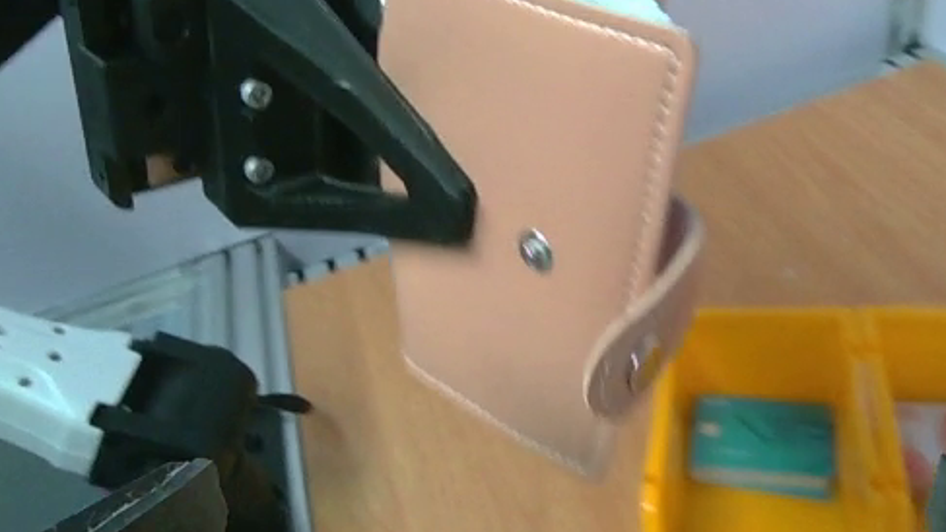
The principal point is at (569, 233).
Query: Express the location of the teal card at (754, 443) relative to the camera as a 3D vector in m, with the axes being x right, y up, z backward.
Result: 0.115, -0.130, -0.473
